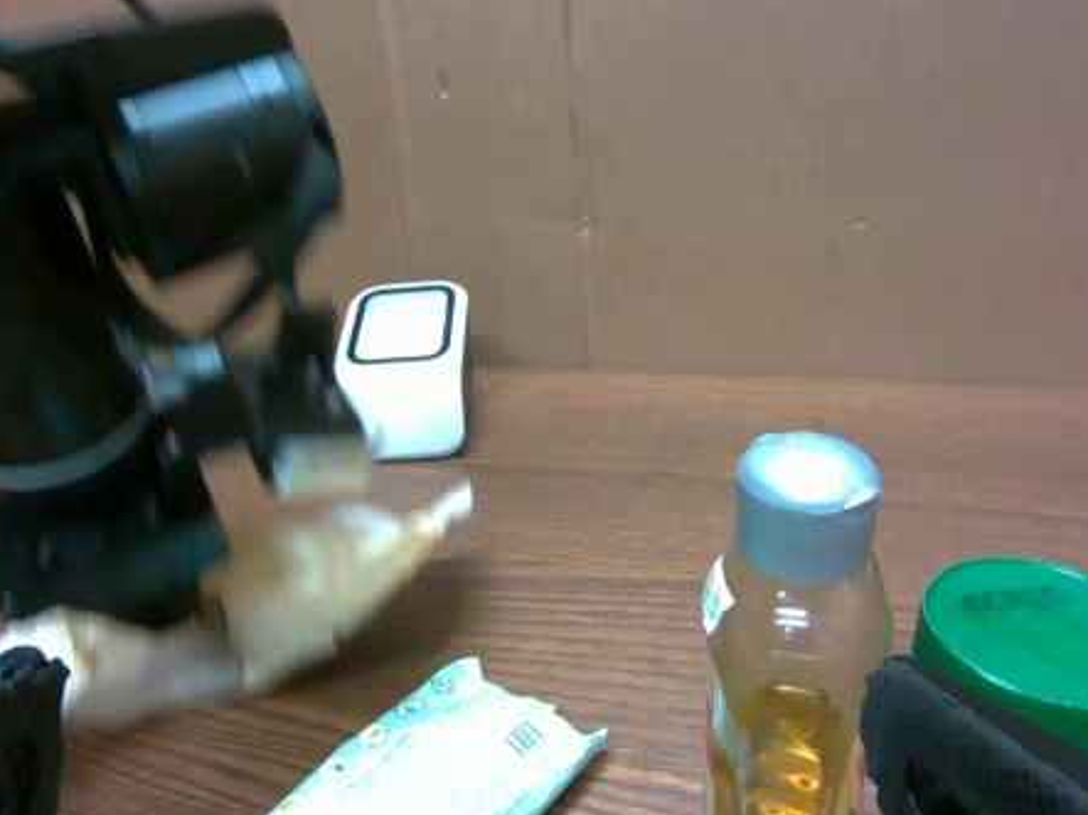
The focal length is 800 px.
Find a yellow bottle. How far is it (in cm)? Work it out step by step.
Pixel: (798, 624)
Edge pixels: (710, 640), (889, 640)
Size in the image = 889 - 710 = 179 px
Physical size: about 4.1 cm
Depth = focal length * physical size / size in the image = 800 * 4.1 / 179 = 18.3 cm
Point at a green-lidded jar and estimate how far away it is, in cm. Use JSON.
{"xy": [1035, 629], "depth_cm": 23.3}
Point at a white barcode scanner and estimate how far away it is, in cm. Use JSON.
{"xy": [404, 365], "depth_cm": 53.0}
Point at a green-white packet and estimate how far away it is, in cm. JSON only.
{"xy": [449, 776], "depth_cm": 27.9}
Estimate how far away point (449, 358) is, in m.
0.530
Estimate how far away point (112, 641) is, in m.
0.298
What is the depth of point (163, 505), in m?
0.256
